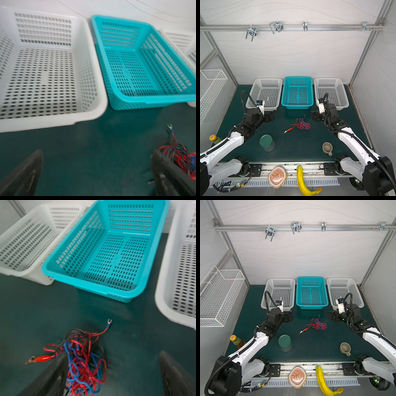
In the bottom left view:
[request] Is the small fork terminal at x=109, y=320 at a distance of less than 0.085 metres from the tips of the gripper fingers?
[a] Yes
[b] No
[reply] [b]
